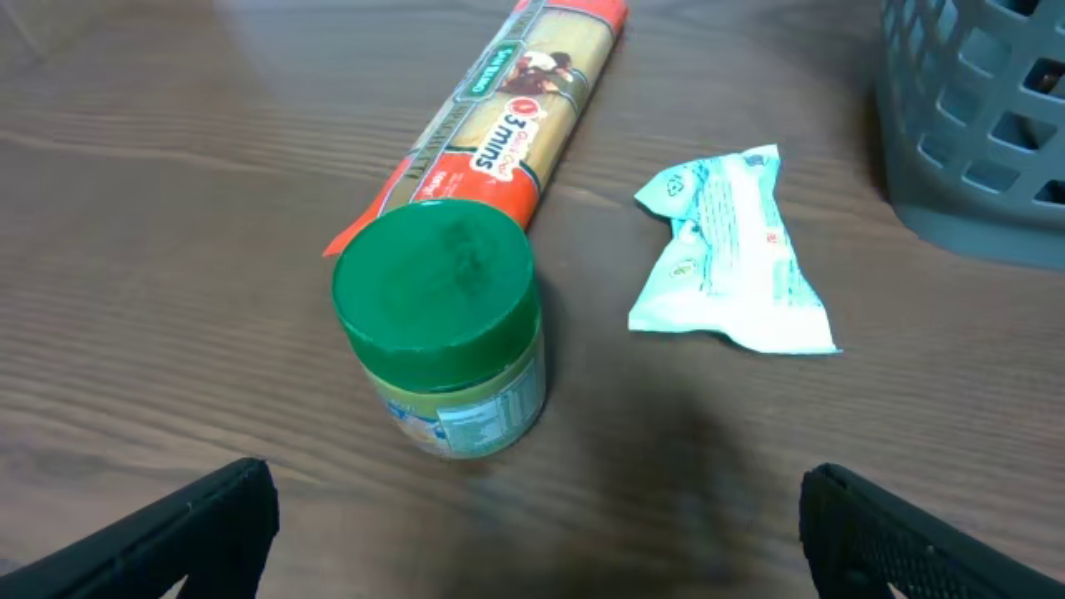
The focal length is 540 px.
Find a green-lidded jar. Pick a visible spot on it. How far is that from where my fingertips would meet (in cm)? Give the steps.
Where the fingertips would meet: at (530, 491), depth ≈ 9.5 cm
Green-lidded jar: at (435, 277), depth ≈ 17.1 cm
Forward = object depth − fingertip depth = 17.1 − 9.5 = 7.6 cm
Right of the fingertips ≈ -3.1 cm
Down from the fingertips ≈ -4.1 cm
Straight-line distance = √(forward² + right² + down²) = √(7.6² + (-3.1)² + (-4.1)²) = 9.2 cm
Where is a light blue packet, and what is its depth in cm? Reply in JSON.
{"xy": [726, 288], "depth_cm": 22.2}
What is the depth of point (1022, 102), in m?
0.21
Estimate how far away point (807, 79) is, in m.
0.38
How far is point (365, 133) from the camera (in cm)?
36.7
